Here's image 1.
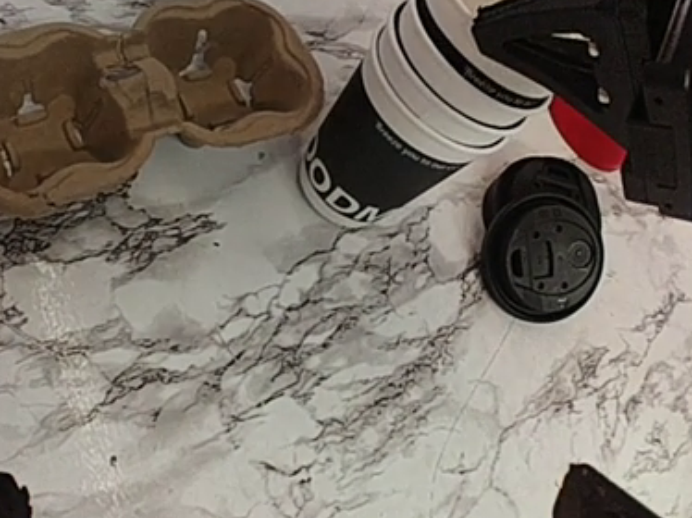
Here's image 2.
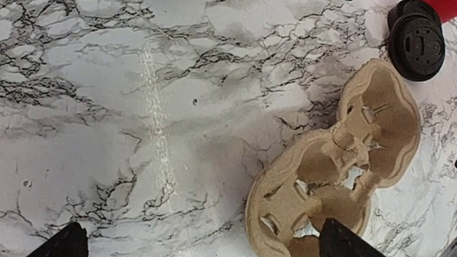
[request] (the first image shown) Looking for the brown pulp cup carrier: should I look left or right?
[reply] left
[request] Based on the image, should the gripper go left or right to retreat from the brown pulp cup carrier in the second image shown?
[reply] left
